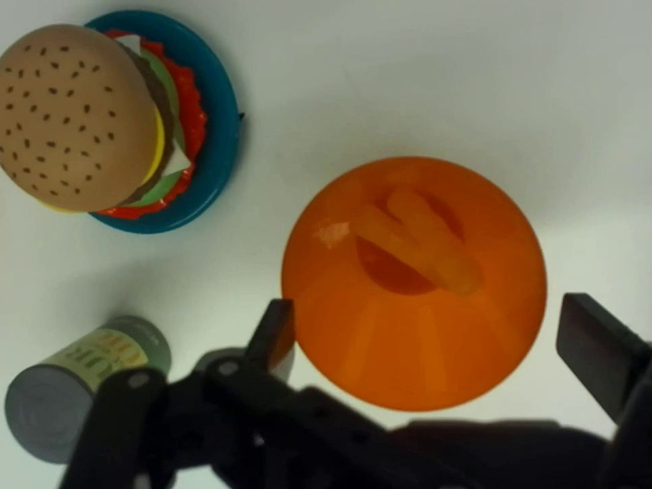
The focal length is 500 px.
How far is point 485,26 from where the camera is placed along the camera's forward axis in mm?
204

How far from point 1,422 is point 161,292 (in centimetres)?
13.4

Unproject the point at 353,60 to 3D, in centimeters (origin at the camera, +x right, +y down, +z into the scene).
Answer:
(1.2, -8.0, 21.5)

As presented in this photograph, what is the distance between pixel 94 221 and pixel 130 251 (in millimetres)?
24

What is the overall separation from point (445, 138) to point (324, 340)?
4.21 inches

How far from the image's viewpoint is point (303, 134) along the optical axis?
0.225m

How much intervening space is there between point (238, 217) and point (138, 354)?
8.0cm

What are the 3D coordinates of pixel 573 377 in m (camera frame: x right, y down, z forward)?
(0.113, 0.061, 0.227)

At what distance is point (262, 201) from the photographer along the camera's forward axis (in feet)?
0.769

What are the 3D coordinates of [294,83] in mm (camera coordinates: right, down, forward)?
(-14, -72, 221)

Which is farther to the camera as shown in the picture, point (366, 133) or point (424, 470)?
point (366, 133)

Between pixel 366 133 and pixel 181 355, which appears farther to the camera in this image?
pixel 181 355

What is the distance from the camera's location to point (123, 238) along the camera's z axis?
25.0cm

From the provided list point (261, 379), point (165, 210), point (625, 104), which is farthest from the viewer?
point (165, 210)

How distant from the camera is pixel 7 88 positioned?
173 millimetres

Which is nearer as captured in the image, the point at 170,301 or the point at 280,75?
the point at 280,75

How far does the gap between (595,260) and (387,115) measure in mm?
110

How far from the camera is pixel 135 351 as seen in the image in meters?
0.235

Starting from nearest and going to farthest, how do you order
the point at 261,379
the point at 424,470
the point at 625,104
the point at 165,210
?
1. the point at 424,470
2. the point at 261,379
3. the point at 625,104
4. the point at 165,210

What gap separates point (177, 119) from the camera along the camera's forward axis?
21.0 centimetres

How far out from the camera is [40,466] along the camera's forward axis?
28.8 cm

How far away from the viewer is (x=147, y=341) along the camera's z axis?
0.246 meters

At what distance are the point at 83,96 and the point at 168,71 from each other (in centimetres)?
4.7
